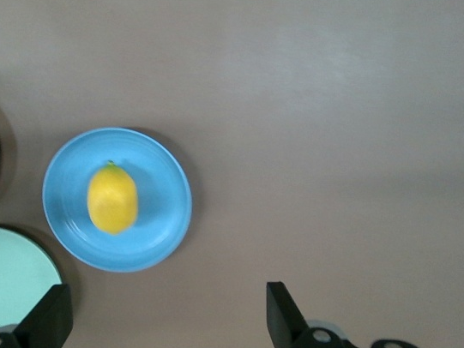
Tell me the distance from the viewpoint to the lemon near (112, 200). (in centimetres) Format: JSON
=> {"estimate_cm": 39.3}
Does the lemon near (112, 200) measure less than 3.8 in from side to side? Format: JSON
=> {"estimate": true}
